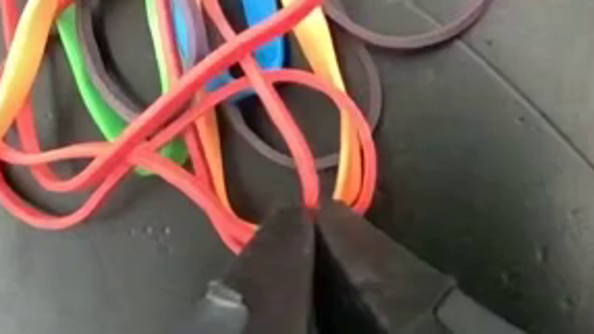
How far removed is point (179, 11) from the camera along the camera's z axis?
0.392ft

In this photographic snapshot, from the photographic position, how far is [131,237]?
13.1cm

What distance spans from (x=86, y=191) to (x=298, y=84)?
0.047m

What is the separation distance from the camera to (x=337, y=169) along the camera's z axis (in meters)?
0.122

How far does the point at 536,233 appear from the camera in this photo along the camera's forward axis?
11.5 cm

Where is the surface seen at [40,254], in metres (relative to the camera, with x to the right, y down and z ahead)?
(-0.052, 0.018, 0.136)

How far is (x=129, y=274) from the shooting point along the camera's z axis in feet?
0.430

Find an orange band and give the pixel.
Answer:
[358,183]

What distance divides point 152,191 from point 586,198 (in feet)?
0.251

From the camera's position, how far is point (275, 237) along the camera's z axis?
88mm

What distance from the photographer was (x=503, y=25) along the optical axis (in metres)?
0.116

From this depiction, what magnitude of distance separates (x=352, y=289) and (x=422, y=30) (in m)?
0.058

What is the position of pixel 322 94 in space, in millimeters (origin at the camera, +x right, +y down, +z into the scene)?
(4, -13, 122)

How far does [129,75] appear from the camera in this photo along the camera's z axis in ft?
0.430

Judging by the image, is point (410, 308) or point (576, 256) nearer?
point (410, 308)

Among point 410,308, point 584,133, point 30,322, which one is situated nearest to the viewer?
point 410,308

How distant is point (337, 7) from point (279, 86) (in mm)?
18
